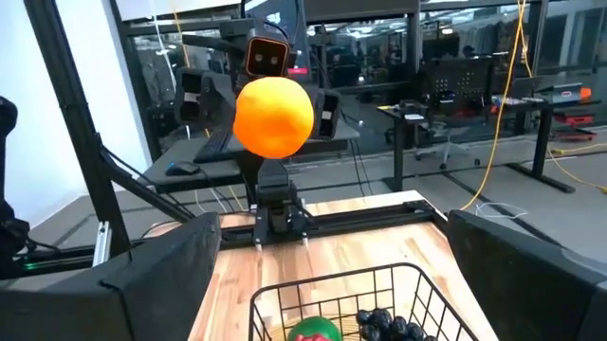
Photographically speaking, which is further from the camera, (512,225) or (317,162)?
(317,162)

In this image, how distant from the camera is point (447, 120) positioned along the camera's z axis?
8.099ft

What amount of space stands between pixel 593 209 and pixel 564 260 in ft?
10.542

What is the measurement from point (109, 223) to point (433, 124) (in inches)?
102.18

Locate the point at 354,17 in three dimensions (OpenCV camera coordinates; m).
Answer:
(0.521, -1.801, 3.599)

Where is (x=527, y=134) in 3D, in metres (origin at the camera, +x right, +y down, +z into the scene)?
(3.102, -0.500, 4.327)

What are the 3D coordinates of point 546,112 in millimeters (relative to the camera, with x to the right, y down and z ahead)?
(2242, -548, 2873)

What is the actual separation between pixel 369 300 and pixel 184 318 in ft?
1.622

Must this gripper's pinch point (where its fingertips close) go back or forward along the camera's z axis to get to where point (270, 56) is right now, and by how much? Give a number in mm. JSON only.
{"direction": "forward", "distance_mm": 242}

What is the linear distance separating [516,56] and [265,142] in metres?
3.181

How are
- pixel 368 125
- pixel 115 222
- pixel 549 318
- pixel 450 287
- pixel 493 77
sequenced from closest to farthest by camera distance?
pixel 549 318
pixel 450 287
pixel 115 222
pixel 493 77
pixel 368 125

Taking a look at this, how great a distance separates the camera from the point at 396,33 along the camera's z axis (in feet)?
12.379

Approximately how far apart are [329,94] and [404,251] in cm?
42.9

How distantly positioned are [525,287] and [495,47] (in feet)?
15.604

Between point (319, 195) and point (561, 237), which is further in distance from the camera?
point (319, 195)

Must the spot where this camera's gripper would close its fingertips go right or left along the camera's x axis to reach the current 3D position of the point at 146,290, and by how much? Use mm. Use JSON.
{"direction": "left", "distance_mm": 46}

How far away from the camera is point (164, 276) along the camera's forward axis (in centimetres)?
7.1

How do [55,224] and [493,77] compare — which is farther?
[55,224]

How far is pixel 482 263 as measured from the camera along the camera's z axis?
0.287 feet

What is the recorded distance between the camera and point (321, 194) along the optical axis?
3.122 meters

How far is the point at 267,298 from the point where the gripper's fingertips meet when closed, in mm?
499

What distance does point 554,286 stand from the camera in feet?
0.215

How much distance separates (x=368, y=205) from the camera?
0.851 m

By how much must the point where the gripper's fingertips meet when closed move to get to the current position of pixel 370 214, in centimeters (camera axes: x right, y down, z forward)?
(14.4, 9.5, 67.6)

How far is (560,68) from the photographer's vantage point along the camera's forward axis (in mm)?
3890

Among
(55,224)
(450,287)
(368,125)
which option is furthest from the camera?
(368,125)

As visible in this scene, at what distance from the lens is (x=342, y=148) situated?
3.672ft
